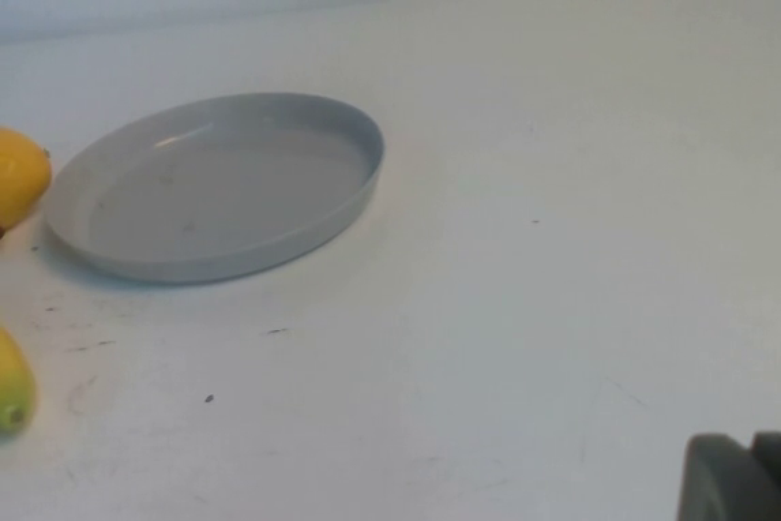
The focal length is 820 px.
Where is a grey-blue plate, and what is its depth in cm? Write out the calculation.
Location: (210, 183)
Edges: (42, 218), (381, 162)
Span in the image = sqrt((381 - 42)^2 + (218 - 162)^2) = 344 px
True span ≈ 17.7 cm
Depth = focal length * true span / span in the image = 820 * 17.7 / 344 = 42.2 cm
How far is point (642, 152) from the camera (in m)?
0.471
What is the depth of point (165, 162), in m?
0.479
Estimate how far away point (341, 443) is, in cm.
31.2
